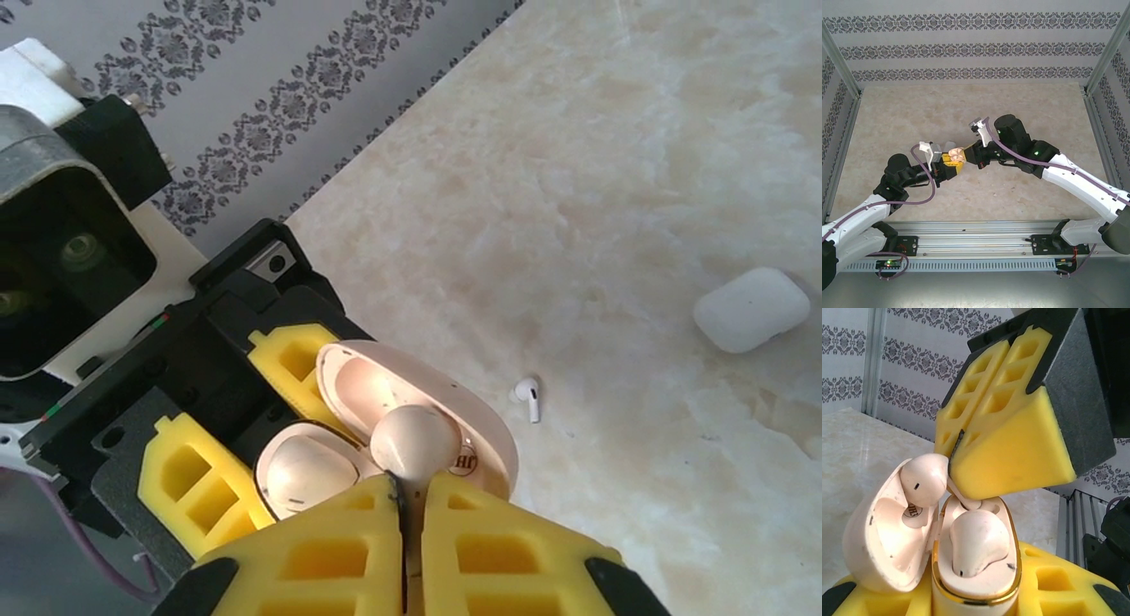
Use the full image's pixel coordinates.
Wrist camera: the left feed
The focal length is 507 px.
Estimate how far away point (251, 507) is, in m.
0.111
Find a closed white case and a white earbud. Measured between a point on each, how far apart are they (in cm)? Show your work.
Closed white case: at (752, 308), depth: about 31.6 cm
White earbud: at (528, 394), depth: about 36.7 cm
Offset across the image: about 14.4 cm
Depth offset = 36.7 - 31.6 = 5.1 cm
Straight-line distance = sqrt(offset across the image^2 + depth offset^2) = sqrt(14.4^2 + 5.1^2) = 15.3 cm
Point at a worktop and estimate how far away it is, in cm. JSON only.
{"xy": [644, 155], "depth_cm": 43.2}
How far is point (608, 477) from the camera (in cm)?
32.7
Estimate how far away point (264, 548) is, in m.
0.066
